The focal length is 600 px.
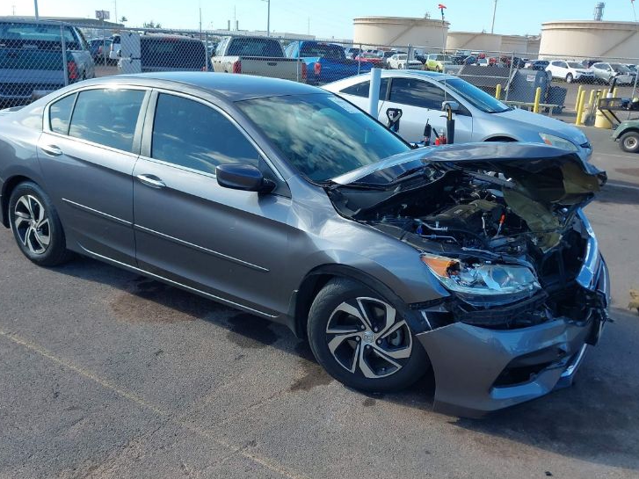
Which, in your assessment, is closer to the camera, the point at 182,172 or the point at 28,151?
the point at 182,172

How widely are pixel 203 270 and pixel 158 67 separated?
1145 centimetres

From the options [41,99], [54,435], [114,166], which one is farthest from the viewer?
[41,99]

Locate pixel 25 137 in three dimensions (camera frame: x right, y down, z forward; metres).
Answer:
(-2.44, -0.85, 4.97)

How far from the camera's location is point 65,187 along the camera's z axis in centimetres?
465

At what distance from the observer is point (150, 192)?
4.13 meters

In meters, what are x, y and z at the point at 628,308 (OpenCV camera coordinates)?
(2.52, 0.56, 4.90)

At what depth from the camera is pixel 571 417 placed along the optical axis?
3.40m

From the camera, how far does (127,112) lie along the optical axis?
4440 mm

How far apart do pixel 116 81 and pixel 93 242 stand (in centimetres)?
126

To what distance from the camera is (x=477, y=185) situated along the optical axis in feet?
13.2

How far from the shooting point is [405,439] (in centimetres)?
314

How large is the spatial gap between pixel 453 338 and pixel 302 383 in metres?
1.03

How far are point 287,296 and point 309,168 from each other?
0.83 m

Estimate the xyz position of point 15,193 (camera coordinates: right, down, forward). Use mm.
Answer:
(-2586, -389, 5088)

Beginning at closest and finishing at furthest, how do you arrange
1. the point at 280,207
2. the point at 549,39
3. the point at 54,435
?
the point at 54,435
the point at 280,207
the point at 549,39

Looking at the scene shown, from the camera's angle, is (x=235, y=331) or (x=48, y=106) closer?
(x=235, y=331)

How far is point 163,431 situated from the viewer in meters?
3.12

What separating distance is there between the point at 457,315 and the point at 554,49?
70.9m

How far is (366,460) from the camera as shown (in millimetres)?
2958

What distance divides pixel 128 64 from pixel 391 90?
6.39 metres

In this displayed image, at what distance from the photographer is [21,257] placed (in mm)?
5367
